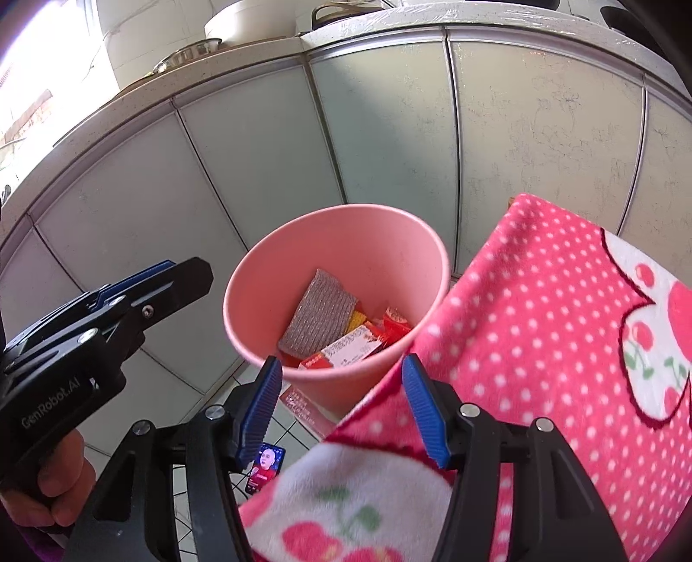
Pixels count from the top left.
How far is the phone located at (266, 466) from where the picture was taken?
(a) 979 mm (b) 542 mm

(b) 542 mm

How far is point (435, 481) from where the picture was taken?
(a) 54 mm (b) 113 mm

(b) 113 mm

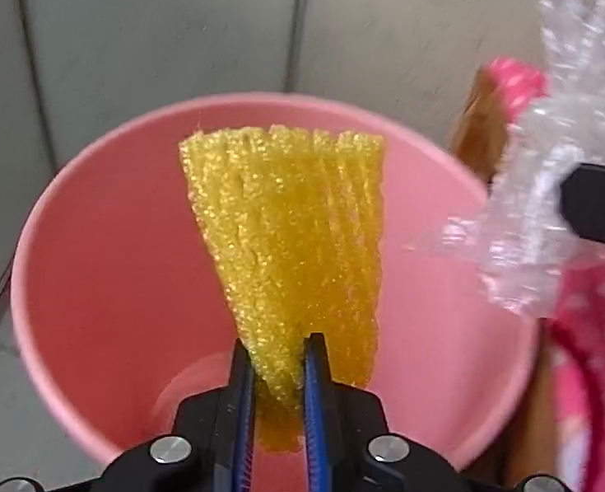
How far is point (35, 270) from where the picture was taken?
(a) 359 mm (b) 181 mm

(b) 181 mm

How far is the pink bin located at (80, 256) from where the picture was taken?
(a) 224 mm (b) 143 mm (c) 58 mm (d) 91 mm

(a) 224 mm

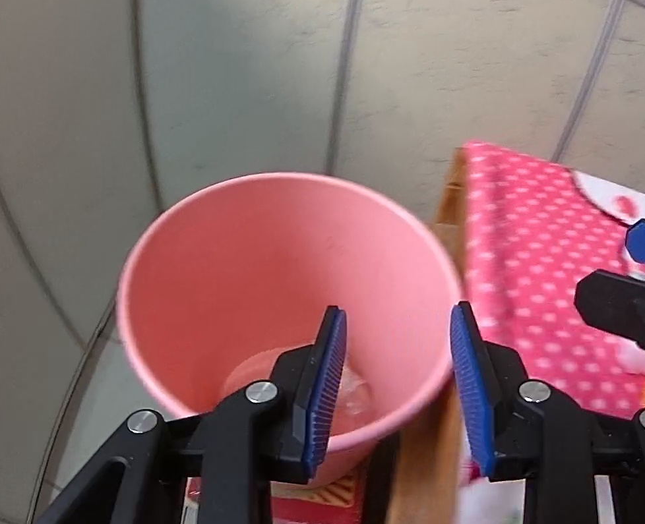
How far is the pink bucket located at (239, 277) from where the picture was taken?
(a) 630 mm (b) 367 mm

(b) 367 mm

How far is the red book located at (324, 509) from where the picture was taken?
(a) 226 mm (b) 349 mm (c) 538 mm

(b) 349 mm

